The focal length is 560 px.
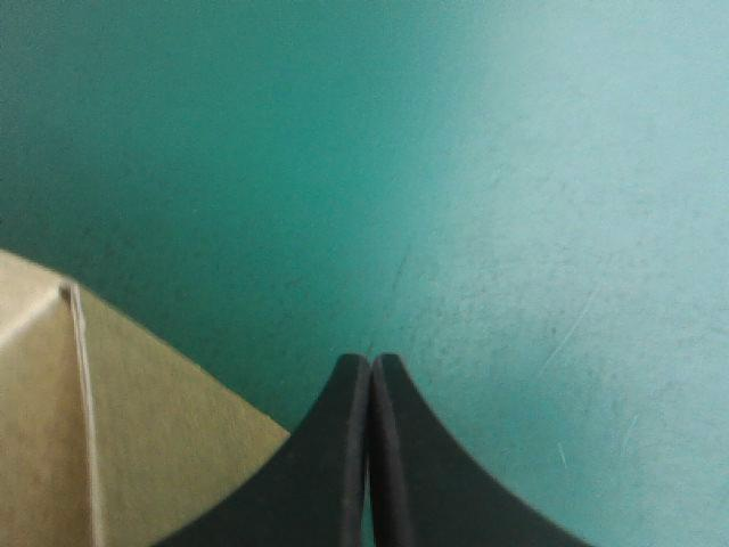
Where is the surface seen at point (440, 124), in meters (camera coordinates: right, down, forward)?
(0.042, -0.066, 0.305)

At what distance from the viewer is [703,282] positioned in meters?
0.251

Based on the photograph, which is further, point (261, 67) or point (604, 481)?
point (261, 67)

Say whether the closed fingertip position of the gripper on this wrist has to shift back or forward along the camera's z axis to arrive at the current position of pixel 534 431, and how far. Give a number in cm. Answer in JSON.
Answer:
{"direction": "forward", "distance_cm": 13.5}

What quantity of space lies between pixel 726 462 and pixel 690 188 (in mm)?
119

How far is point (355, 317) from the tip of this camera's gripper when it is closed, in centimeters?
17.1

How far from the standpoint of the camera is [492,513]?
2.60 inches

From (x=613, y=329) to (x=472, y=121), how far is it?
0.413ft

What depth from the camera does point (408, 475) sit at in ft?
0.245

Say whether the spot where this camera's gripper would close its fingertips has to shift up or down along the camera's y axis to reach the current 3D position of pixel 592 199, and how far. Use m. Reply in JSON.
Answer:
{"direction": "up", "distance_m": 0.055}

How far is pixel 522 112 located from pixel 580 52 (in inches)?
1.65

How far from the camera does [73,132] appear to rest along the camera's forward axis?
1.242 feet

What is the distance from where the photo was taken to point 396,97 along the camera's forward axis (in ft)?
1.037

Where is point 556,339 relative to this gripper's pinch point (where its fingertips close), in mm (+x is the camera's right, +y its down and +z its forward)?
(89, 11, 141)

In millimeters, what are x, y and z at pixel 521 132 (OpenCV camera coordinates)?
(81, -59, 291)

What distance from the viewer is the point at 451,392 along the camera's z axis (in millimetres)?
271

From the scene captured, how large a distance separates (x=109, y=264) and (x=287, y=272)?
119mm

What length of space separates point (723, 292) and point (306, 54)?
252mm

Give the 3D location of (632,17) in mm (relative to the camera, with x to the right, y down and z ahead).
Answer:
(137, -116, 288)

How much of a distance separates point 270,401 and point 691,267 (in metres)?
0.213

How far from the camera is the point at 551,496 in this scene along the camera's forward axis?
9.83 inches

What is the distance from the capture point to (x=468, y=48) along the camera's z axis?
0.310 meters

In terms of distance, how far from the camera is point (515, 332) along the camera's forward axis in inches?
10.60

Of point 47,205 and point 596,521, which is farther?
point 47,205

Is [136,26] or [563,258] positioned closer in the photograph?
[563,258]
